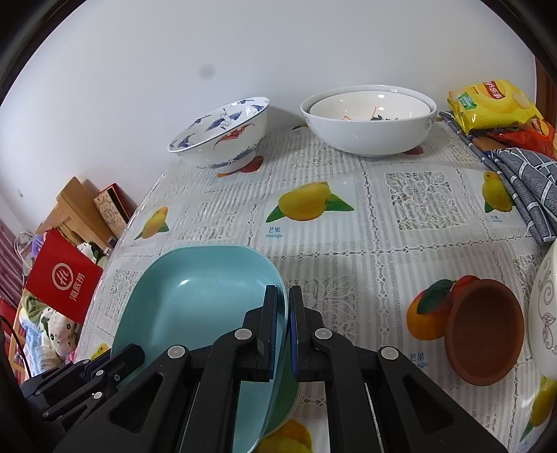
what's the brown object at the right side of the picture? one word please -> bowl
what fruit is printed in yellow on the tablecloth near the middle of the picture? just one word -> lemon
Say whether point (398, 261) is located less than 10cm from the camera that shot this. Write 1 for yes and 0 for no. -> 0
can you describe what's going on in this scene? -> a black gripper is reaching over a table covered with a cloth that has fruit and newsprint-style text on it. a teal bowl sits tilted right by the gripper, with a couple of white bowls further back and a small brown bowl off to the right. there's also a yellow snack bag and some dark checked fabric near the top right corner.
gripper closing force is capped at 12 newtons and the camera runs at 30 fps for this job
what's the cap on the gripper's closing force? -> the closing force is capped at 12 newtons.
For this image, is the camera closer to point (393, 152) or not, when compared with point (369, 266)? Write 1 for yes and 0 for no. -> 0
closest to cam between point (377, 348) and the white bowl at (369, 122)? Reply in plain English. -> Should be point (377, 348).
